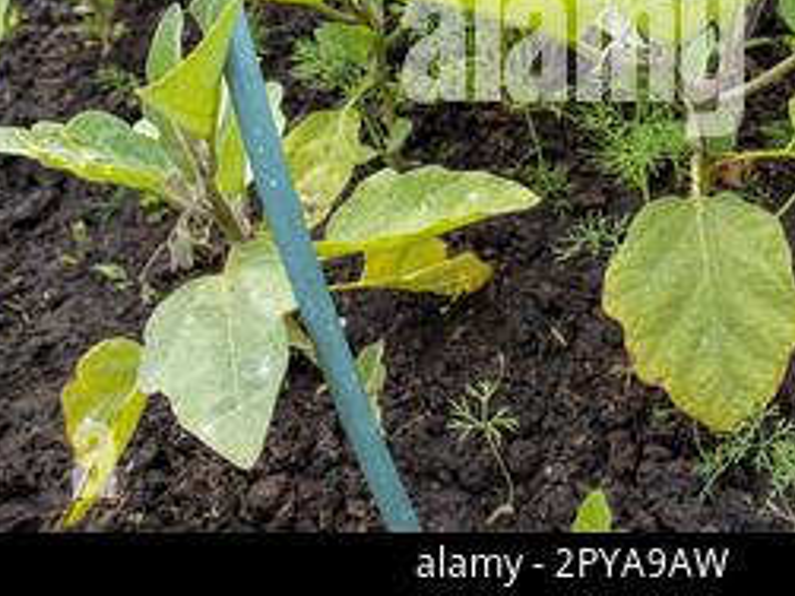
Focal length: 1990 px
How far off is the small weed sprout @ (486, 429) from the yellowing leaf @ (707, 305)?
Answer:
14.9 centimeters
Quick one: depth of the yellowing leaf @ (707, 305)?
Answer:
95.2 centimeters
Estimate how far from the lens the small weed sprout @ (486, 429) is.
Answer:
102.4 centimeters
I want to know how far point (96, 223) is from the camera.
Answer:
116.6 centimeters
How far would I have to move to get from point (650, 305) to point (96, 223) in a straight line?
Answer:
38.2 centimeters
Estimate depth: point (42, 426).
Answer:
105.5 centimeters
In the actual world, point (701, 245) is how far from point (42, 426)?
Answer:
36.9 centimeters
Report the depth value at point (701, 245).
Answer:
96.6 centimeters
